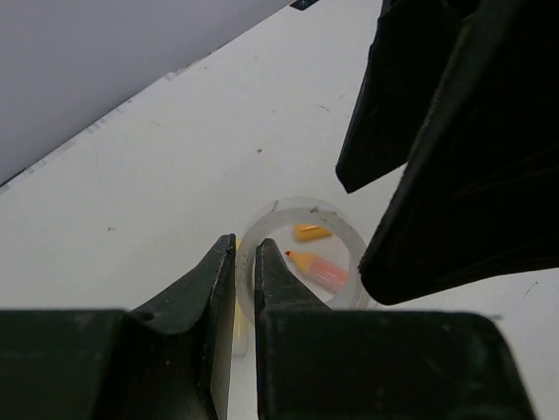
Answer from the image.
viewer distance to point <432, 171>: 83 mm.
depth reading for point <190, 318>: 73 mm.
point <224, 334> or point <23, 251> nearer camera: Point <224, 334>.
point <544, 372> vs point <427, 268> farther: Point <544, 372>.
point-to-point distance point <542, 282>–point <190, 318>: 406 mm.
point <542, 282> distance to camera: 377 mm.
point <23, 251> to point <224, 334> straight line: 464 mm.
